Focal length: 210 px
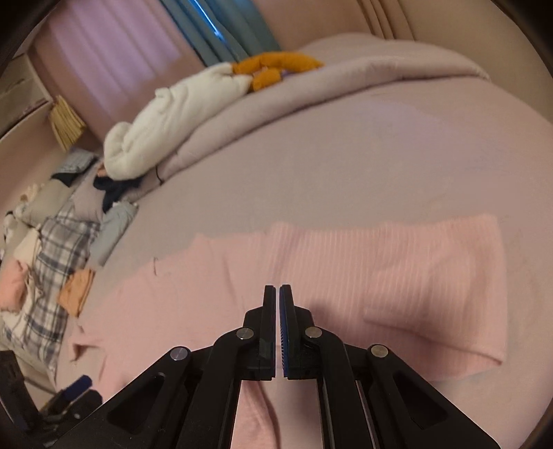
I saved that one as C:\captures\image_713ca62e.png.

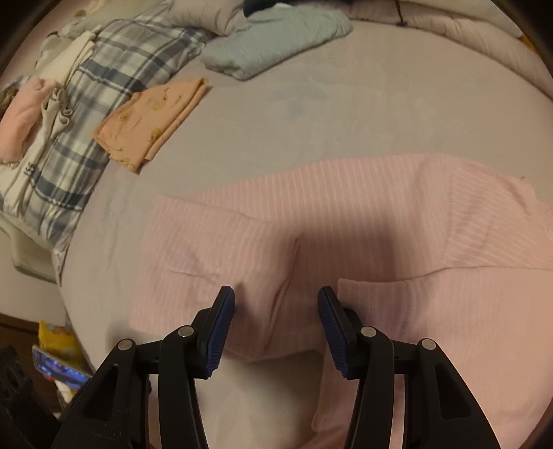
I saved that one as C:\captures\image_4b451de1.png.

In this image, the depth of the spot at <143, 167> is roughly 26.0 cm.
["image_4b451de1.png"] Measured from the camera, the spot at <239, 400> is 12.0 cm away.
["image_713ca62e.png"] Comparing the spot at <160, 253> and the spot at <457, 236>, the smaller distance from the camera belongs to the spot at <457, 236>.
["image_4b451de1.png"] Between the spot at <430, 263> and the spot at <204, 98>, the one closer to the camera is the spot at <430, 263>.
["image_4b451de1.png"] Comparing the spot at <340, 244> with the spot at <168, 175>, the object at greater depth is the spot at <168, 175>.
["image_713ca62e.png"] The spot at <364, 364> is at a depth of 6.2 cm.
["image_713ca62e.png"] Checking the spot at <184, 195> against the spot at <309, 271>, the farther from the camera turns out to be the spot at <184, 195>.
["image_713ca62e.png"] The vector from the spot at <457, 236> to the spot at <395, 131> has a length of 20.6 cm.
